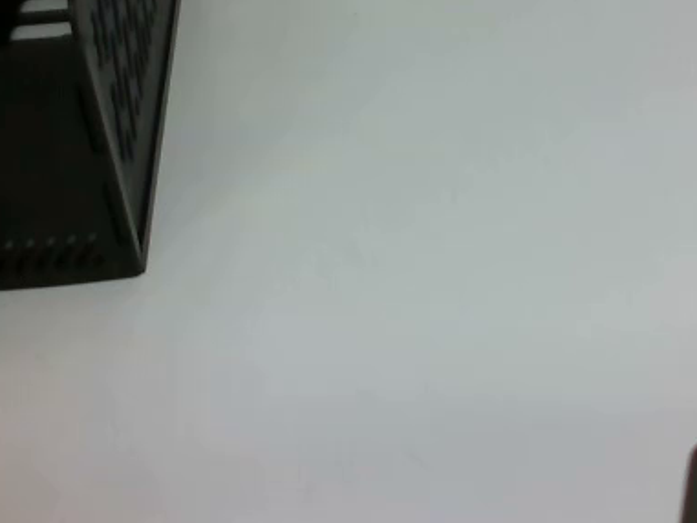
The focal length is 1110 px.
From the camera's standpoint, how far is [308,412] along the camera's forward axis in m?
0.325

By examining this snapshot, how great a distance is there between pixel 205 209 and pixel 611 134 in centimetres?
15.2

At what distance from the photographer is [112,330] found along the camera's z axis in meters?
0.357

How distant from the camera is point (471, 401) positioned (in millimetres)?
322

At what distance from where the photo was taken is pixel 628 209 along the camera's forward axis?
1.247ft

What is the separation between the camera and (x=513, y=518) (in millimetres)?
293

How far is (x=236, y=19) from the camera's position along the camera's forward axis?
0.501 metres

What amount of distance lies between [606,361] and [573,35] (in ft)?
0.607

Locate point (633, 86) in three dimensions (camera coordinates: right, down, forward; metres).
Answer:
(0.111, -0.068, 0.435)

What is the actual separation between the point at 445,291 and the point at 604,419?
0.068 metres

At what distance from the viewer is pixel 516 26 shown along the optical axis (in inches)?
18.74

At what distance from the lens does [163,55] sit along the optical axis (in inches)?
18.34

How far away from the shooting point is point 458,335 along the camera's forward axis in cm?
34.2

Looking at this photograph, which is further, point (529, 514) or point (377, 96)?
point (377, 96)

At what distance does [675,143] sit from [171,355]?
197 mm

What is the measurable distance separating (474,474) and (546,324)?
2.40 inches

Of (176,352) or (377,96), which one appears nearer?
(176,352)

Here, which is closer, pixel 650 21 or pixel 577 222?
pixel 577 222

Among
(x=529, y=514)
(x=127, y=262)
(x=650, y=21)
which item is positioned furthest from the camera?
(x=650, y=21)

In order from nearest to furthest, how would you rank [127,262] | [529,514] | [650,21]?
[529,514], [127,262], [650,21]

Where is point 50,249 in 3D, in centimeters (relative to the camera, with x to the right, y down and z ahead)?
(-9.8, -0.4, 36.3)

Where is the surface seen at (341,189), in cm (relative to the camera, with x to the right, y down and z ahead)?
(-0.3, -2.6, 40.2)

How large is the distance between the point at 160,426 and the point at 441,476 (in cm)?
8.4
